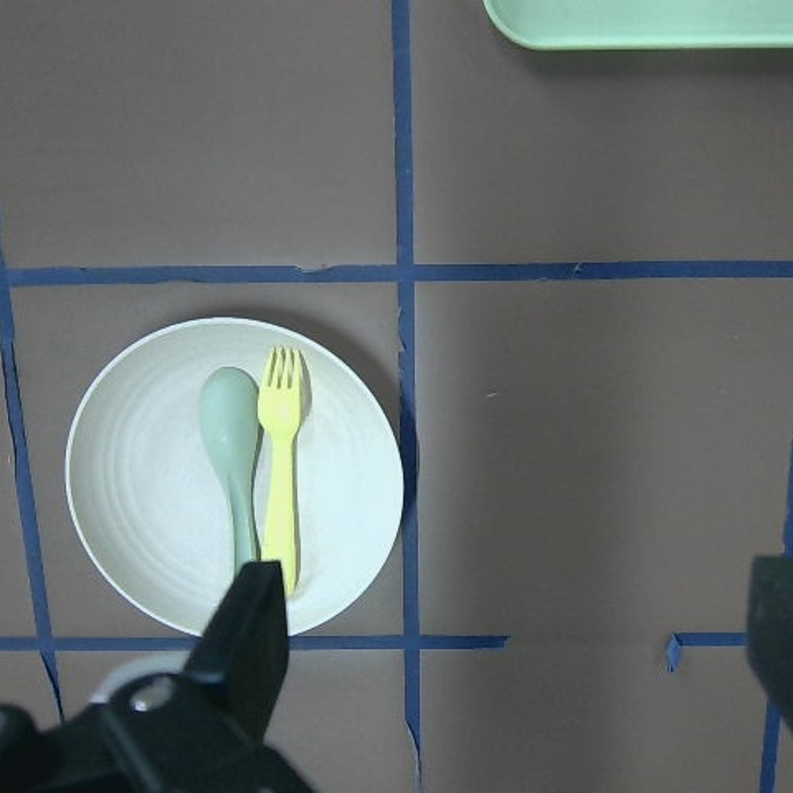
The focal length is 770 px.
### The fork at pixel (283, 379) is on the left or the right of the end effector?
Left.

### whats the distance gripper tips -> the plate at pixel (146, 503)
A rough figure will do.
380 mm.

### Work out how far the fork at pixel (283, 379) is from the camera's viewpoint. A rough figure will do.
446 mm.

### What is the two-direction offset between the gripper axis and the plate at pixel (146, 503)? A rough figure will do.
Left: 212 mm, then down: 93 mm.

